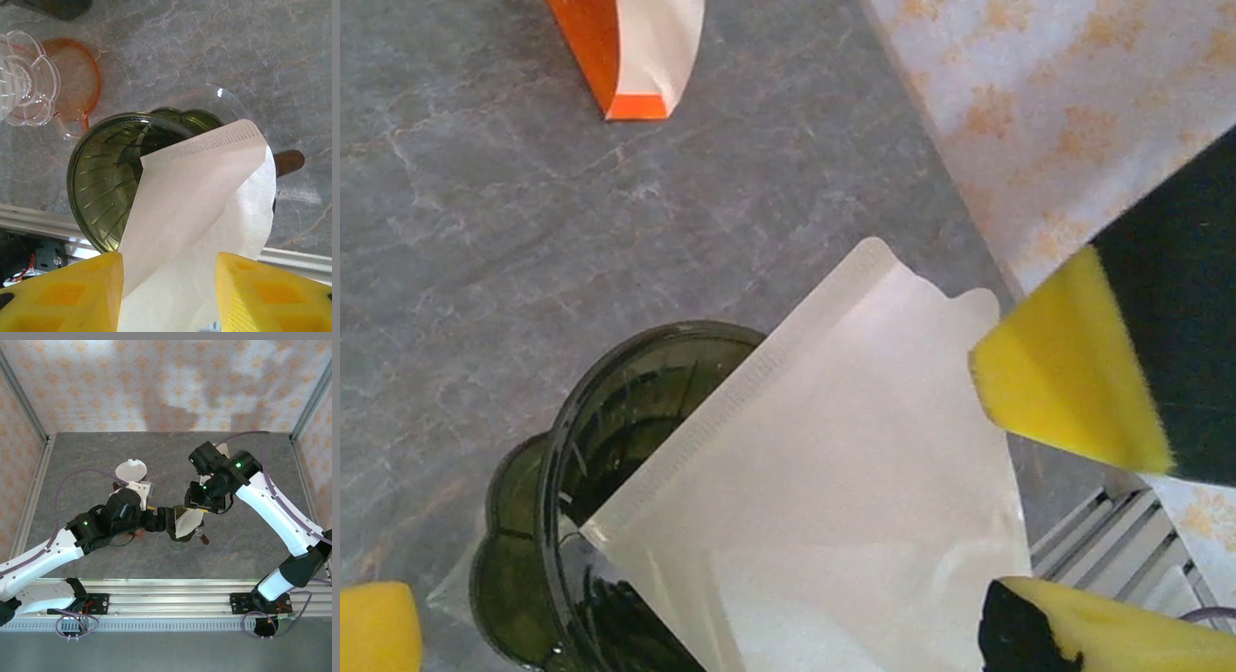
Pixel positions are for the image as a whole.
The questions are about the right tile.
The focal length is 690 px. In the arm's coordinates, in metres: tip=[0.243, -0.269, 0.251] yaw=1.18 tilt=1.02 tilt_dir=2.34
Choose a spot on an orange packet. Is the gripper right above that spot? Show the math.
Orange packet: at (621, 20)
Spot straight below the gripper: (545, 639)
Gap right in the picture ~ 0.055 m
Gap up in the picture ~ 0.335 m
Picture right, in the arm's axes = (cos(yaw), sin(yaw)) = (cos(1.18), sin(1.18)) = (0.381, 0.925)
Picture up, in the arm's axes = (-sin(yaw), cos(yaw)) = (-0.925, 0.381)
Move = gap right * picture right + gap up * picture up = 0.055 * (0.381, 0.925) + 0.335 * (-0.925, 0.381) = (-0.289, 0.179) m
Goal = tip + move = (0.243, -0.269) + (-0.289, 0.179) = (-0.046, -0.090) m
Distance to move = sqrt((-0.289)**2 + 0.179**2) = 0.340 m
Lined up (within 0.02 m)? 0.340 >= 0.02, so no
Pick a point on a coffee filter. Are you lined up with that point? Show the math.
Coffee filter: at (837, 534)
Spot straight below the gripper: (545, 639)
Gap right in the picture ~ 0.069 m
Gap up in the picture ~ 0.026 m
Picture right, in the arm's axes = (cos(yaw), sin(yaw)) = (cos(1.18), sin(1.18)) = (0.381, 0.925)
Picture up, in the arm's axes = (-sin(yaw), cos(yaw)) = (-0.925, 0.381)
Move = gap right * picture right + gap up * picture up = 0.069 * (0.381, 0.925) + 0.026 * (-0.925, 0.381) = (0.002, 0.074) m
Goal = tip + move = (0.243, -0.269) + (0.002, 0.074) = (0.245, -0.195) m
Distance to move = sqrt(0.002**2 + 0.074**2) = 0.074 m
Lined up (within 0.02 m)? 0.074 >= 0.02, so no
